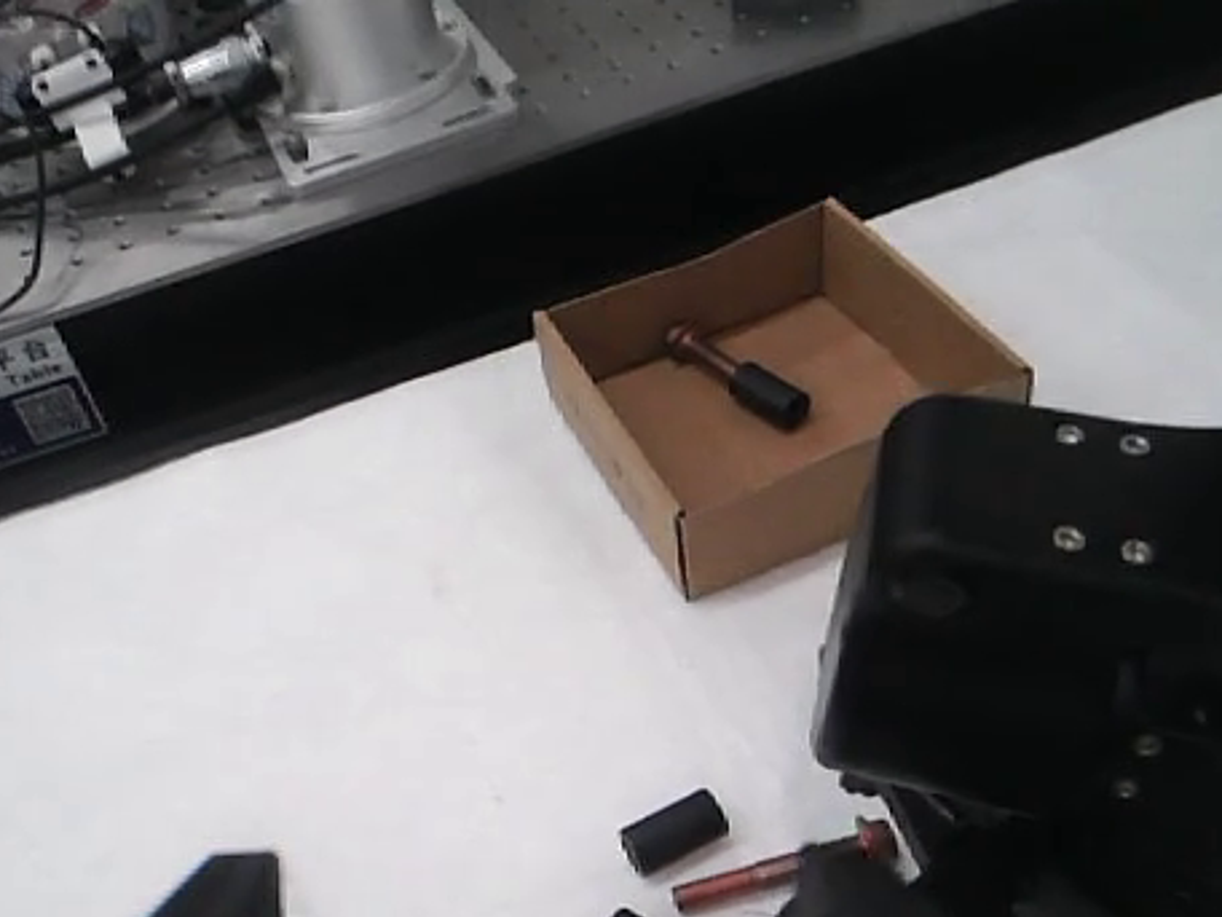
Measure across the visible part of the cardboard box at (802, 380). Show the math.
Physical span ≈ 15.8 cm
Edges: (599, 464), (965, 313)
Apparent span = √((965 - 599)² + (464 - 313)²) = 396 px
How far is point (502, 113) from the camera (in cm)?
66.9
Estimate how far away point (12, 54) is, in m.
0.69
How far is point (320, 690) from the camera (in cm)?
51.6
